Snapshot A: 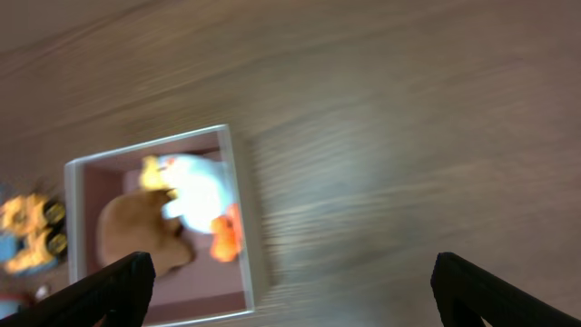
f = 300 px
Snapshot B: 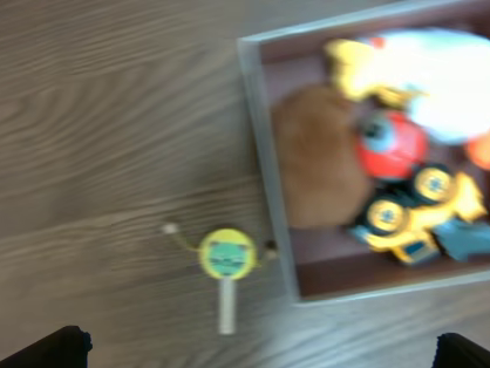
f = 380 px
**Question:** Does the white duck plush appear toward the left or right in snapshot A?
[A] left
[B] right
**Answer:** A

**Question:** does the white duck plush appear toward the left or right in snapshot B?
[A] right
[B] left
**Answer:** A

